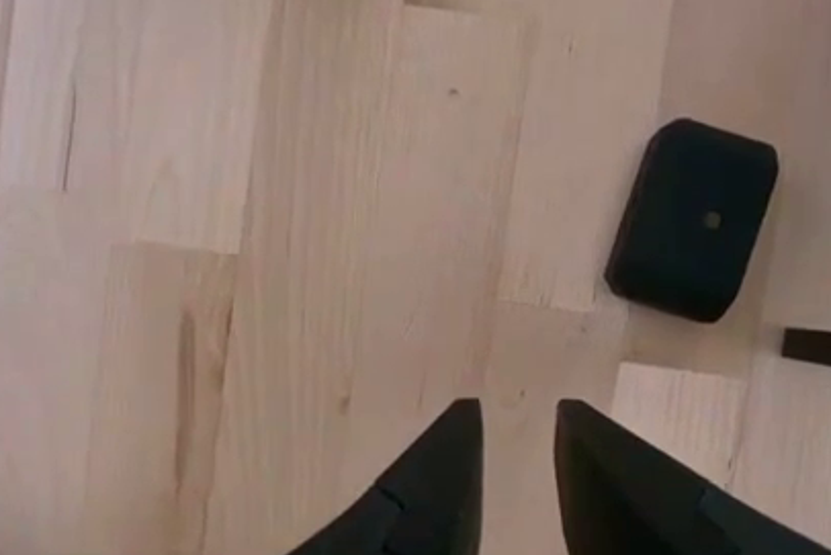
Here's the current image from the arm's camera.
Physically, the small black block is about 6 cm in length.
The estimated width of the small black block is 4 cm.
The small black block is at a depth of 21 cm.
